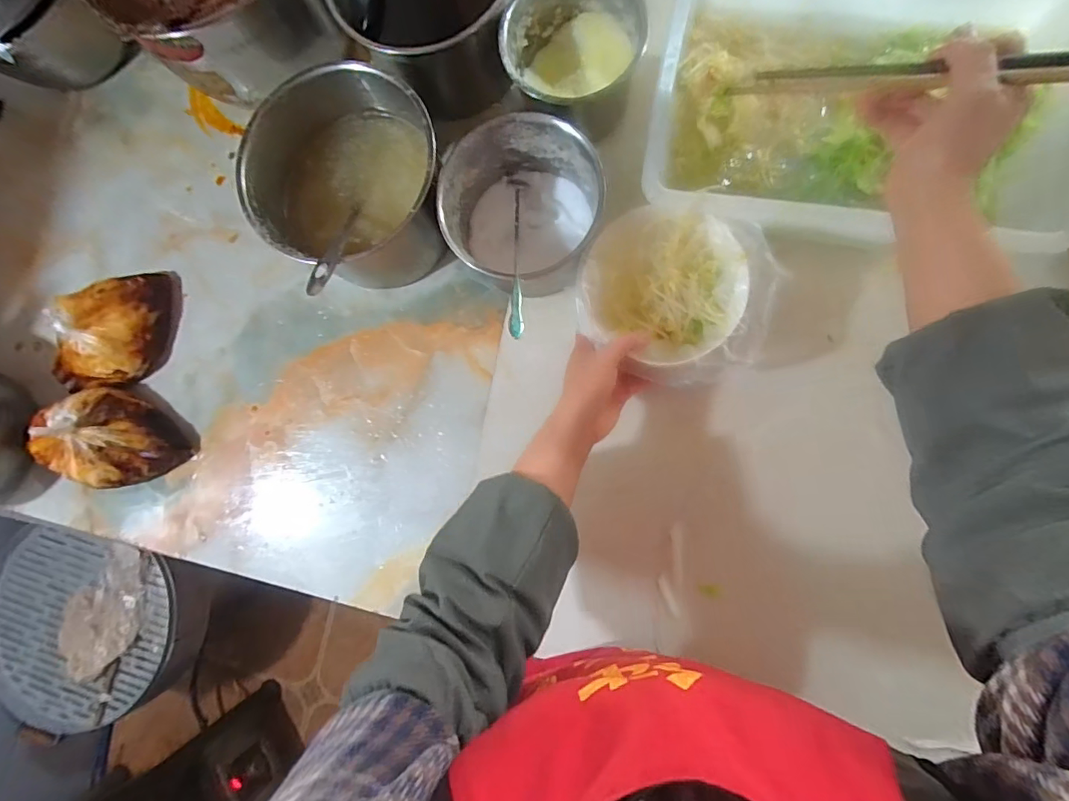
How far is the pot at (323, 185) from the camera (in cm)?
54.5
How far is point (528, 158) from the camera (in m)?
0.475
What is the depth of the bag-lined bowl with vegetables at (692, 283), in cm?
48.6
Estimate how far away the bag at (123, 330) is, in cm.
60.8
